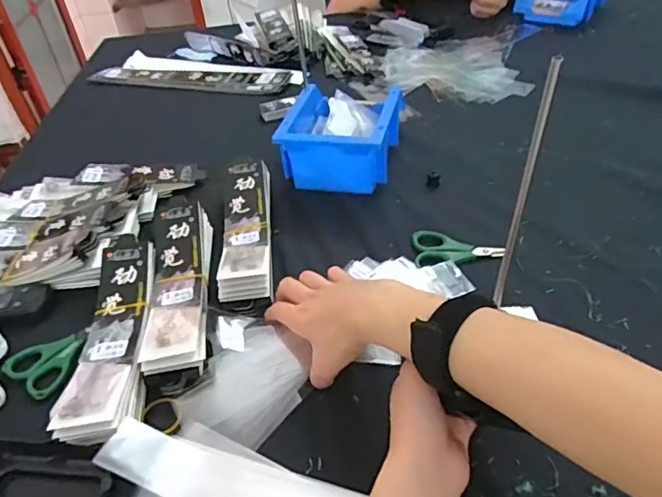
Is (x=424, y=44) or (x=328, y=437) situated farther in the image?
(x=424, y=44)

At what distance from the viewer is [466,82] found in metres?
0.84

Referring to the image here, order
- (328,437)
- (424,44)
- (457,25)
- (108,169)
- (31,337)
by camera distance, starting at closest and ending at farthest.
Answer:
(328,437) < (31,337) < (108,169) < (424,44) < (457,25)

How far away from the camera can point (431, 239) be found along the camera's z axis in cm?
55.6

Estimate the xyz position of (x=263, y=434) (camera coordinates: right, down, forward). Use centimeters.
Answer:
(-5.2, 14.1, 40.5)

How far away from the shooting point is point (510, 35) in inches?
40.24

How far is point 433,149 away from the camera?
70.5 centimetres

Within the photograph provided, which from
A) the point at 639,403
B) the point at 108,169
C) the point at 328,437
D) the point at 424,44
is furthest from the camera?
the point at 424,44

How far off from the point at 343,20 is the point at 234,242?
68.9cm

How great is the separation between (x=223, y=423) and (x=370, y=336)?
0.15 m

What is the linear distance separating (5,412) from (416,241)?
0.40 meters

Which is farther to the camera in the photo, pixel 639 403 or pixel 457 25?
pixel 457 25

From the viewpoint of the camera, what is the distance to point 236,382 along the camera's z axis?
441mm

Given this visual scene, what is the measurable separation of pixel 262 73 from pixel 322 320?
626mm

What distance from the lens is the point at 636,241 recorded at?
53.2 centimetres

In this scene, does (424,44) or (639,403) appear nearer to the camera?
(639,403)

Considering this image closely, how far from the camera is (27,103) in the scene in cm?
213.1

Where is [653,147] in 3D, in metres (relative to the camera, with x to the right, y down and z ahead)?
(0.393, -0.123, 0.649)

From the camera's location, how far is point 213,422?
1.369 feet

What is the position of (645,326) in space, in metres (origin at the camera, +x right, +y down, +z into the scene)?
(0.266, 0.066, 0.452)

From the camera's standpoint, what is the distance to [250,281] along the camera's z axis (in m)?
0.50

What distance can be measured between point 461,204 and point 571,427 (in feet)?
1.26

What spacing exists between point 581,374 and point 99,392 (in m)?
0.34
